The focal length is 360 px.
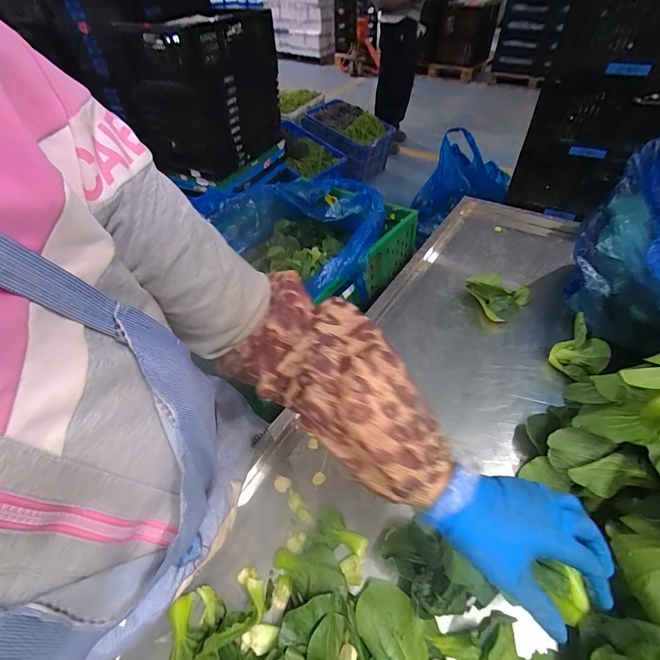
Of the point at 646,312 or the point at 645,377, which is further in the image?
the point at 646,312

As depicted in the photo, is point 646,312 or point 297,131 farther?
point 297,131

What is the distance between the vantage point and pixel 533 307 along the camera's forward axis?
0.622m

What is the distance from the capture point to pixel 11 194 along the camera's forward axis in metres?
0.148

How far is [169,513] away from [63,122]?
0.241 m

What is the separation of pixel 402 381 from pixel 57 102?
281 millimetres

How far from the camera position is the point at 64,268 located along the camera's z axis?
0.170 metres

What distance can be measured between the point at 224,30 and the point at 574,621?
1893mm

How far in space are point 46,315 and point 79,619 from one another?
155mm

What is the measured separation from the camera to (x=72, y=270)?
0.173 m

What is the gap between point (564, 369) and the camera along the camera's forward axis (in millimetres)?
513

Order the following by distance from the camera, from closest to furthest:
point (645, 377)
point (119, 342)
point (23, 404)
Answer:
point (23, 404)
point (119, 342)
point (645, 377)

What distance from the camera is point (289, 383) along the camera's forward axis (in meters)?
0.326

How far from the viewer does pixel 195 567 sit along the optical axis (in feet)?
1.047

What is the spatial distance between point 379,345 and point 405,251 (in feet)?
2.282

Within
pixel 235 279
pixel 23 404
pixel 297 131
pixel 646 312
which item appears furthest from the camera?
pixel 297 131

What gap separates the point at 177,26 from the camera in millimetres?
1256

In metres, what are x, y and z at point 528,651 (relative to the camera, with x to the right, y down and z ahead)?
(0.182, 0.295, 0.326)

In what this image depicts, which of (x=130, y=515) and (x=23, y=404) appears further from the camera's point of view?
(x=130, y=515)

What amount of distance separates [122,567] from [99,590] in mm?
17

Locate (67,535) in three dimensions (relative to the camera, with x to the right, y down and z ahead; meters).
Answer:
(-0.132, 0.103, 0.178)

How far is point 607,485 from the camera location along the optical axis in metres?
0.364

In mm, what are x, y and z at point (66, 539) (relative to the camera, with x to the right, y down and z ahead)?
(-132, 105, 178)
